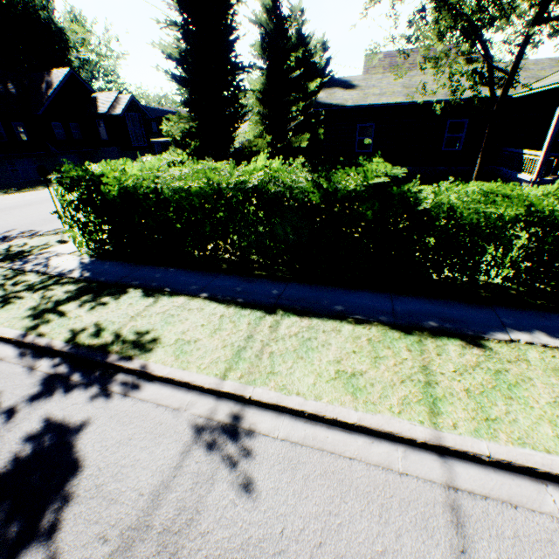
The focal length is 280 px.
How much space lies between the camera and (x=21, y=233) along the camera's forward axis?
36.3ft

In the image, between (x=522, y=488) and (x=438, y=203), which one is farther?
(x=438, y=203)

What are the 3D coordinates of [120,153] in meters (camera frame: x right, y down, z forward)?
(-18.95, -15.09, 33.41)

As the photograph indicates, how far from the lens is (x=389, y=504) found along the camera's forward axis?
2637 millimetres

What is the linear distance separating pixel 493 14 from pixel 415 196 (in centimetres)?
6316

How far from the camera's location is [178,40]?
397 inches

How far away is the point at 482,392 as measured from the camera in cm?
358

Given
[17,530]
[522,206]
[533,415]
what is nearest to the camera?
[17,530]

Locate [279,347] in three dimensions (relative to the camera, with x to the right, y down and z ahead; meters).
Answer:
(0.01, 1.08, 4.47)

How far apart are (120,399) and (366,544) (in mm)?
3295

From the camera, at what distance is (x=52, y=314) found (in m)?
5.54

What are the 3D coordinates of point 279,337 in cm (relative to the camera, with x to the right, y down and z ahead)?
(-1, 97, 468)

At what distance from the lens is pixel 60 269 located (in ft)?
24.7

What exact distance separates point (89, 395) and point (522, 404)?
5630mm

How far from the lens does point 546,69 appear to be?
1573cm

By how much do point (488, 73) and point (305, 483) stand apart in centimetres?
1119

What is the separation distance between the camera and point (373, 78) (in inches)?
762

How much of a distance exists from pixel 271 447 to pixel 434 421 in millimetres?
1913

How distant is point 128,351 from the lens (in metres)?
4.50

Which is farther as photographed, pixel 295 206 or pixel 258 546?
pixel 295 206

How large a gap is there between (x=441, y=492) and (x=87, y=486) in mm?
3539

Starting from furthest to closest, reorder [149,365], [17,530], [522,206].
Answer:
1. [522,206]
2. [149,365]
3. [17,530]
